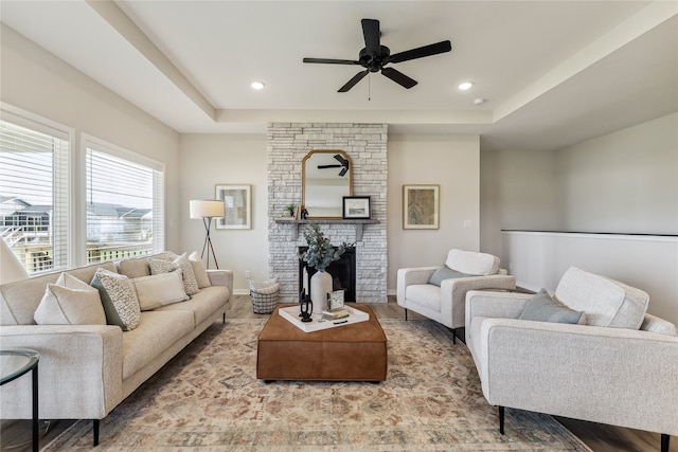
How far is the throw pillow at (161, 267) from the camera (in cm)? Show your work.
Opposite edges: (149, 269), (177, 265)
True size ≈ 27.4 cm
Size in the image = √((177 − 149)² + (269 − 265)²) = 28 px
Focal length ≈ 280 px
Depth = focal length × true size / size in the image = 280 × 27.4 / 28 = 274.0 cm
